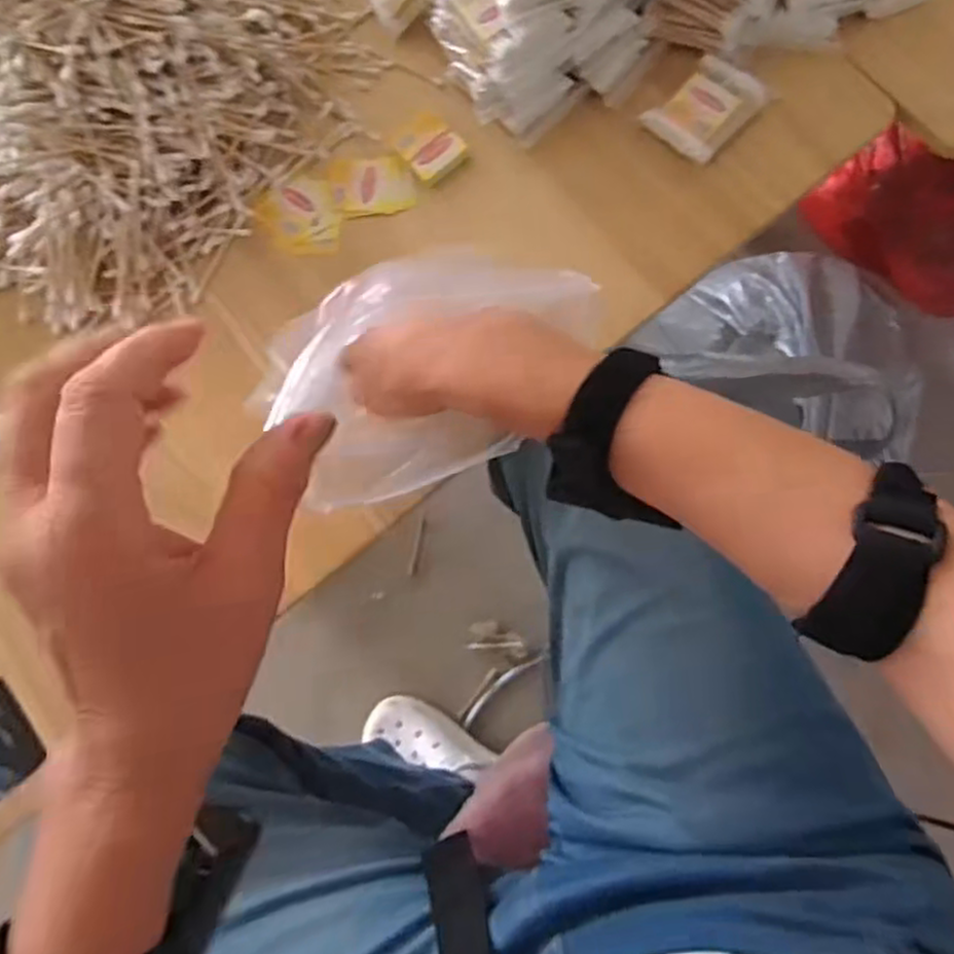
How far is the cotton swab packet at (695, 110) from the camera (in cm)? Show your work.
Edge pixels: (749, 73), (671, 151)
Actual size ≈ 7.9 cm
Apparent size = √((749 - 671)² + (151 - 73)²) = 110 px
Focal length ≈ 730 px
Depth = focal length × actual size / apparent size = 730 × 7.9 / 110 = 52.4 cm
